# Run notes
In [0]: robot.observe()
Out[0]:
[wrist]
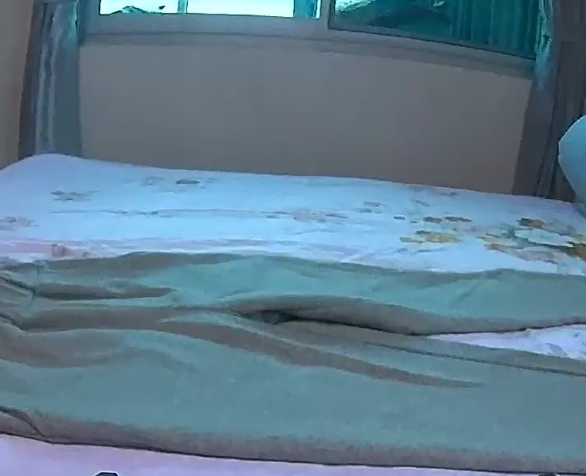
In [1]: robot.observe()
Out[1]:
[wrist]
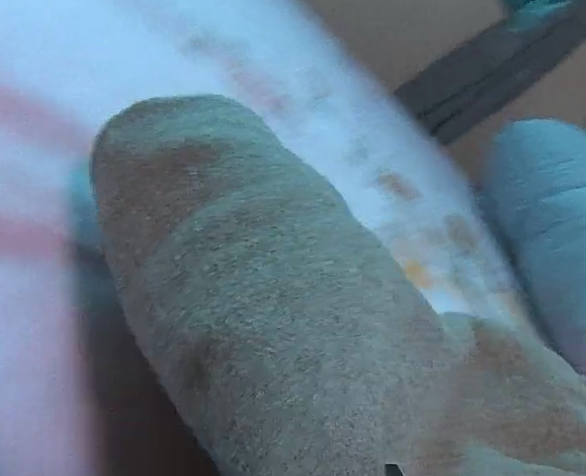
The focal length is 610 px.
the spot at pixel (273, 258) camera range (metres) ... 0.16
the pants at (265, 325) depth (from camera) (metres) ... 0.15
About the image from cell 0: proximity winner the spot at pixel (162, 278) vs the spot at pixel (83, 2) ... spot at pixel (162, 278)
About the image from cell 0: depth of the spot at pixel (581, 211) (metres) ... 1.51
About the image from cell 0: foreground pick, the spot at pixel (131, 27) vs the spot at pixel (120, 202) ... spot at pixel (120, 202)
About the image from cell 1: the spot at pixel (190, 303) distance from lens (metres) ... 0.16
